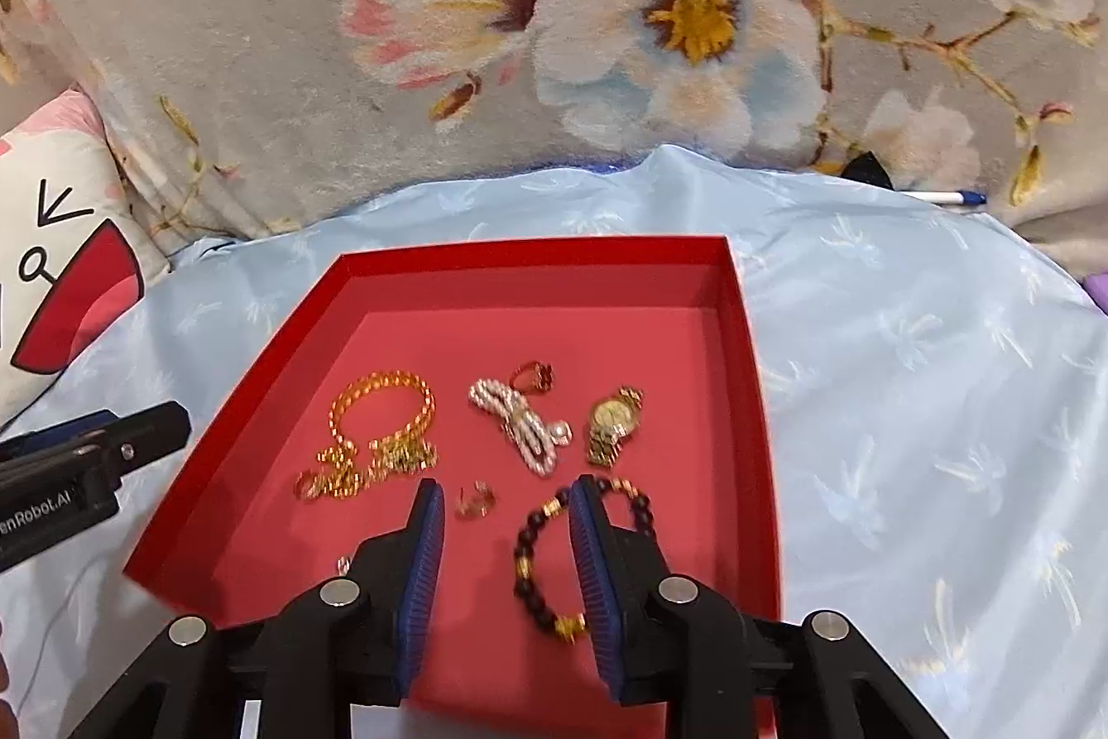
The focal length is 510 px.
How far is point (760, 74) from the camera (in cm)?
30.1
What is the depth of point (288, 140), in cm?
41.7
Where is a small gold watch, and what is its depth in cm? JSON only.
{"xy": [615, 419], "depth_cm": 22.4}
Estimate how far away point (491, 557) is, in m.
0.20
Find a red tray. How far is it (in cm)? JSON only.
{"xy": [651, 314], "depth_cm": 29.1}
